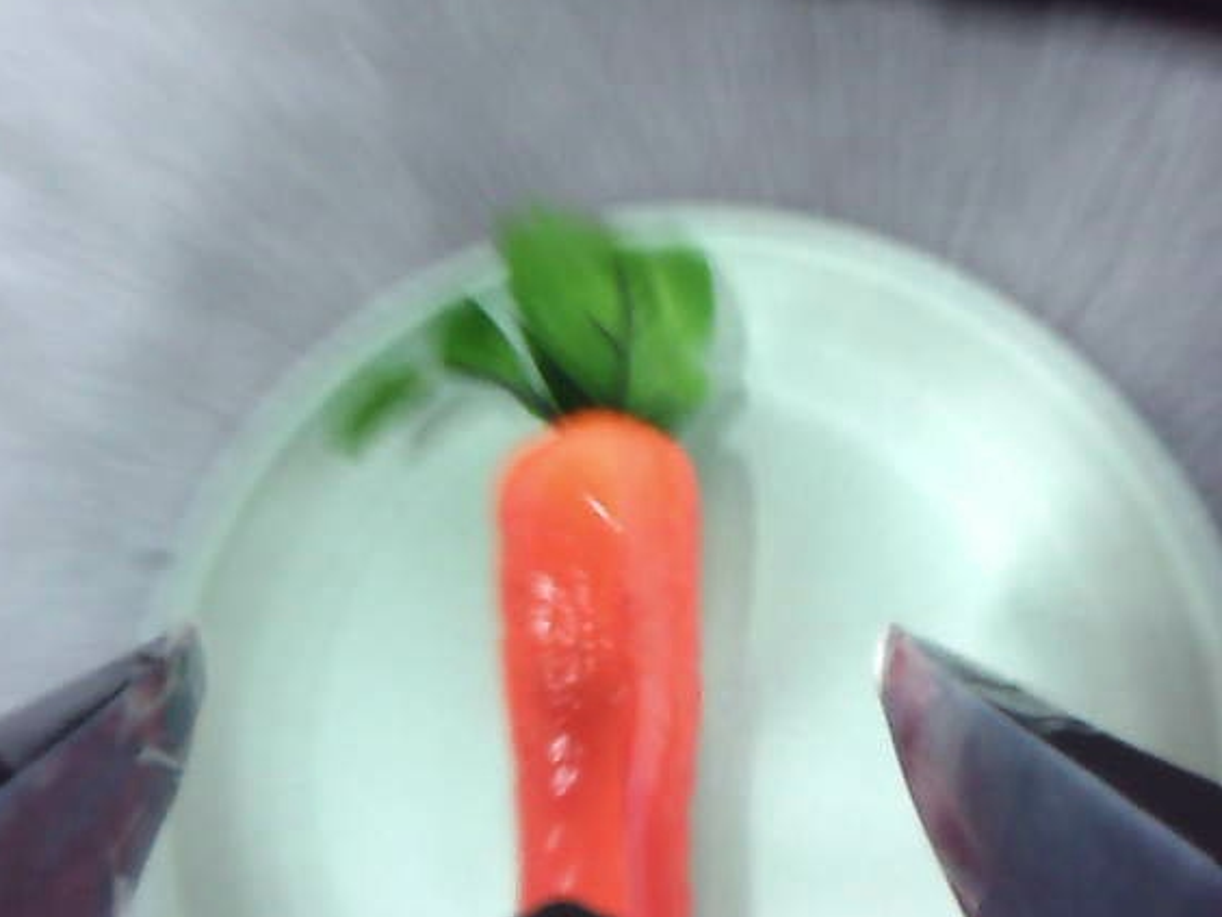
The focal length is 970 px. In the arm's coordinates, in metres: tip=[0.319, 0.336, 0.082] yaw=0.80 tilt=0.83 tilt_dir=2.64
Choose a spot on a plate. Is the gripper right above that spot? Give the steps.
Plate: pixel (924, 510)
Going straight down, the gripper lands at: (604, 701)
Error right in the image: about 0.058 m
Error up in the image: about 0.039 m
Image right, in the arm's axes = (cos(yaw), sin(yaw)) = (cos(0.80), sin(0.80)) = (0.697, 0.717)
Image up, in the arm's axes = (-sin(yaw), cos(yaw)) = (-0.717, 0.697)
Move = error right * image right + error up * image up = 0.058 * (0.697, 0.717) + 0.039 * (-0.717, 0.697) = (0.012, 0.069) m
New position = tip + move = (0.319, 0.336) + (0.012, 0.069) = (0.331, 0.405) m
Distance to move = sqrt(0.012^2 + 0.069^2) = 0.070 m
Lined up (within 0.02 m)? 0.070 >= 0.02, so no
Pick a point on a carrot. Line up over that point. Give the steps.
Carrot: pixel (594, 638)
Going straight down, the gripper lands at: (604, 701)
Error right in the image: about -0.001 m
Error up in the image: about 0.010 m
Image right, in the arm's axes = (cos(yaw), sin(yaw)) = (cos(0.80), sin(0.80)) = (0.697, 0.717)
Image up, in the arm's axes = (-sin(yaw), cos(yaw)) = (-0.717, 0.697)
Move = error right * image right + error up * image up = -0.001 * (0.697, 0.717) + 0.010 * (-0.717, 0.697) = (-0.008, 0.006) m
New position = tip + move = (0.319, 0.336) + (-0.008, 0.006) = (0.311, 0.342) m
Distance to move = sqrt((-0.008)^2 + 0.006^2) = 0.010 m
Lined up before the move (within 0.02 m)? 0.010 < 0.02, so yes
